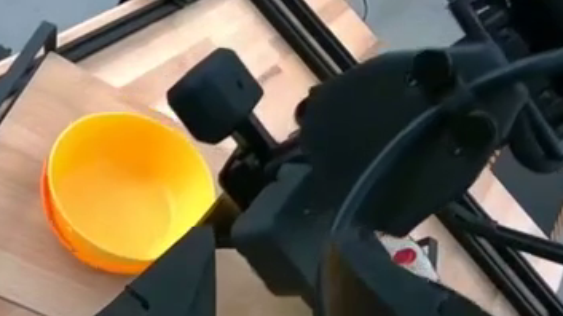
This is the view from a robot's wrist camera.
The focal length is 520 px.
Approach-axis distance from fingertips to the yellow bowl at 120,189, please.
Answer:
About 27.7 cm, forward only.
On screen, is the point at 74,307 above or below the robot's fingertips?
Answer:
In the picture, the point at 74,307 is below the robot's fingertips.
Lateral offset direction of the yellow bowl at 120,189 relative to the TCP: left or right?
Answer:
Left, I think.
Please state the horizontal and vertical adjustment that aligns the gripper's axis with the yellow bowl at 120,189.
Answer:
The gripper should go 9.6 cm left and 10.3 cm down.
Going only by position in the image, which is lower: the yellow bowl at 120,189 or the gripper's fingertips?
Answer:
The gripper's fingertips are lower in the image.
